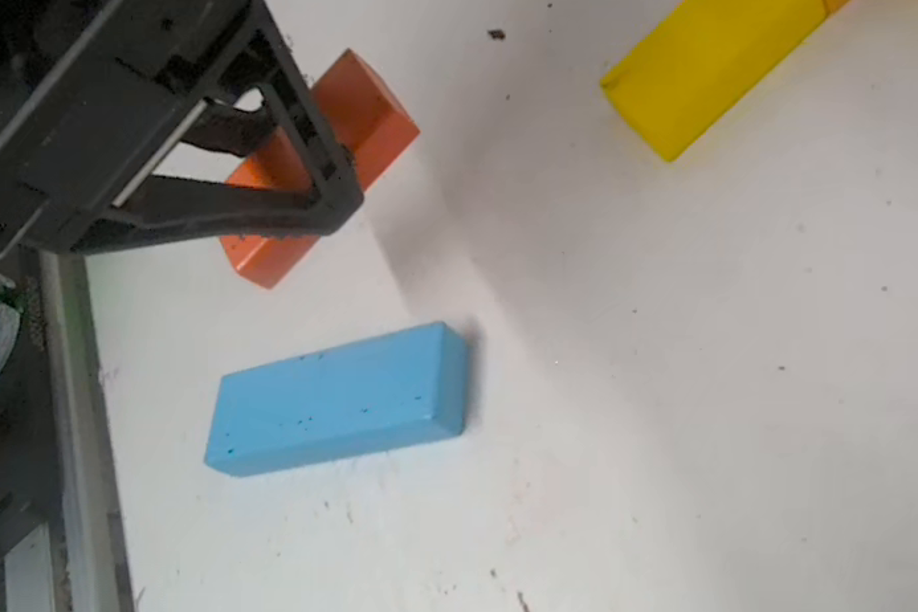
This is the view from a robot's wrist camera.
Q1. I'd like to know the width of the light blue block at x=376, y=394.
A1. 3.1 cm

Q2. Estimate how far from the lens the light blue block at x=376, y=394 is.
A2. Approximately 25.4 cm.

